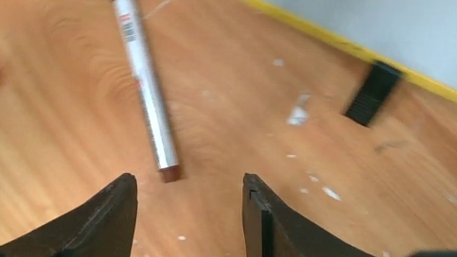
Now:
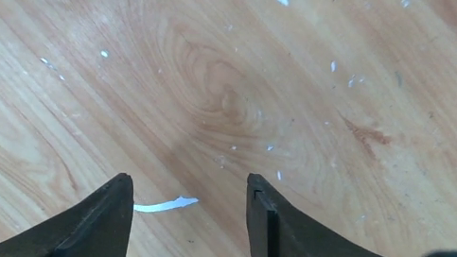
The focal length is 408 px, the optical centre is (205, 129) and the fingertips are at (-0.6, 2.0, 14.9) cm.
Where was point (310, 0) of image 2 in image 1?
[359, 196]
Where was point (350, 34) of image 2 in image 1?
[398, 225]
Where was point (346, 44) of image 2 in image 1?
[397, 235]
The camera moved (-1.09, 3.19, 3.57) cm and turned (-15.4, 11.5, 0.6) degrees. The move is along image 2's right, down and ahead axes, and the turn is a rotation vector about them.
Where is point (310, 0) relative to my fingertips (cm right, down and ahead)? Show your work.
In image 1: (359, 196)
Lens distortion: small
With the camera's turn undone = (359, 196) rotated by (15.4, -11.5, -0.6) degrees = (270, 84)
Shift in y = 84 - 0 = 84 px
Pixels from centre = 84 - 129 = -45 px
Depth = (focal length * move down - pixels from centre * move ahead) / shift = (408 * 3.19 - (-45) * 3.57) / 84 = (1301.52 - (-160.65)) / 84 = 1462.17 / 84 = 17.4 cm
Right of the camera = (x - centre x) * depth / focal length = (310 - 205) * 17.4 / 408 = 4.5 cm
Down from the camera = (y - centre y) * depth / focal length = (0 - 129) * 17.4 / 408 = -5.5 cm
Offset = (right, down, depth) - fingertips = (4.5, -5.5, 17.4) - (-0.6, 2.0, 14.9) = (5.1, -7.5, 2.5) cm
Between the fingers? no
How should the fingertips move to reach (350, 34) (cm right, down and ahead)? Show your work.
In image 1: (398, 225)
Lens distortion: small
With the camera's turn undone = (398, 225) rotated by (15.4, -11.5, -0.6) degrees = (302, 109)
Shift in y = 109 - 34 = 75 px
Pixels from centre = 109 - 129 = -20 px
Depth = (focal length * move down - pixels from centre * move ahead) / shift = (408 * 3.19 - (-20) * 3.57) / 75 = (1301.52 - (-71.4)) / 75 = 1372.92 / 75 = 18.3 cm
Right of the camera = (x - centre x) * depth / focal length = (350 - 205) * 18.3 / 408 = 6.5 cm
Down from the camera = (y - centre y) * depth / focal length = (34 - 129) * 18.3 / 408 = -4.3 cm
Offset = (right, down, depth) - fingertips = (6.5, -4.3, 18.3) - (-0.6, 2.0, 14.9) = (7.1, -6.3, 3.4) cm
Between the fingers? no
